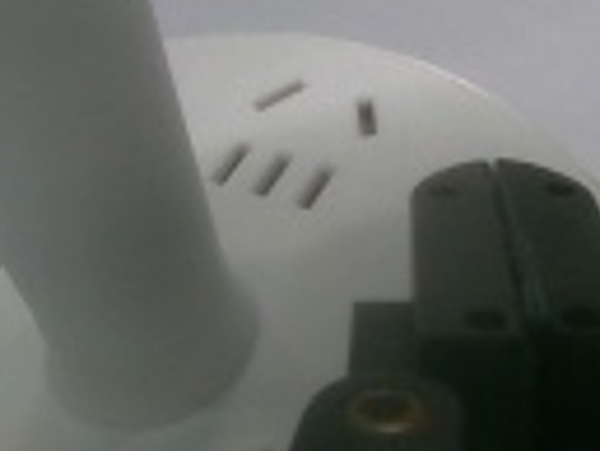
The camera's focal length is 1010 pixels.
The picture puts the point at x=313, y=202 at a depth of 5.1 inches.
The picture puts the point at x=527, y=392 at a depth of 2.9 inches.
The picture puts the point at x=248, y=118 at a depth of 5.6 inches.
The picture puts the point at x=206, y=230 at a depth of 4.1 inches.
The picture puts the point at x=104, y=76 at a depth of 3.3 inches.
